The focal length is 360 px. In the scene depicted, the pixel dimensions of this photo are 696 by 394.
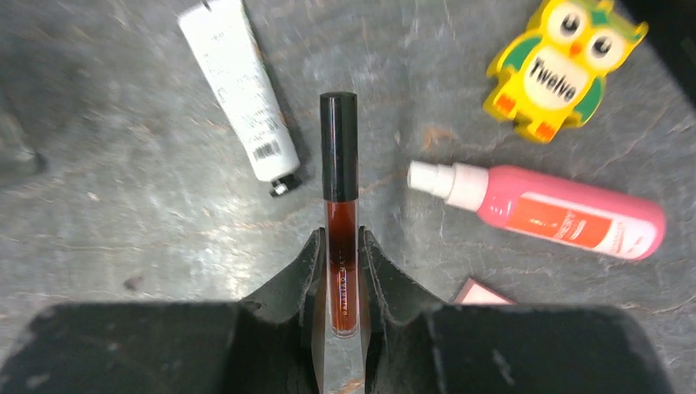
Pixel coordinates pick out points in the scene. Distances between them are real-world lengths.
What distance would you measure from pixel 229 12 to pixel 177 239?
0.137 metres

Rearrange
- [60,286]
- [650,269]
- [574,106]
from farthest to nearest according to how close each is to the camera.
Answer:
1. [60,286]
2. [650,269]
3. [574,106]

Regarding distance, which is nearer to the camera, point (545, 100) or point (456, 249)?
point (545, 100)

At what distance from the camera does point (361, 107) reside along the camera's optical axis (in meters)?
0.204

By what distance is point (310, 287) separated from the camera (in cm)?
8.6

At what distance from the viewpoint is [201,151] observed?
0.213m

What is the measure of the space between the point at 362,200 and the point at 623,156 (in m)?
0.147

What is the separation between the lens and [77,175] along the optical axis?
22.1 centimetres

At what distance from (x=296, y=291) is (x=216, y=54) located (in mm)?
163

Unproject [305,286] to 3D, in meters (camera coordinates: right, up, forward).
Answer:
(-0.010, -0.022, 0.088)

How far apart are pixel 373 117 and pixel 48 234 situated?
218 mm

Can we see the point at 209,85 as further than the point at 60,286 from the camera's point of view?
No

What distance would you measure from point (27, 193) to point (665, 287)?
1.276 ft

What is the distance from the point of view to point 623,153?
19.8cm

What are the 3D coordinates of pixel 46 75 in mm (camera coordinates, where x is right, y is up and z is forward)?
(-180, 73, 213)

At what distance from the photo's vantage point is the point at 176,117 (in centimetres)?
21.1

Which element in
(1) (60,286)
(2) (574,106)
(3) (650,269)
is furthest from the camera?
(1) (60,286)

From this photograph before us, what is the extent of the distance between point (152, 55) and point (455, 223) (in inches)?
7.93

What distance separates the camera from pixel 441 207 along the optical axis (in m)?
0.208

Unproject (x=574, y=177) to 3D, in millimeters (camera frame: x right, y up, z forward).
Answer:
(127, 11, 201)

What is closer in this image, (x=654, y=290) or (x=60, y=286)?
(x=654, y=290)

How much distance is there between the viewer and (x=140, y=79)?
210 millimetres

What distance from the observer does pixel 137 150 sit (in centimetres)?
21.6
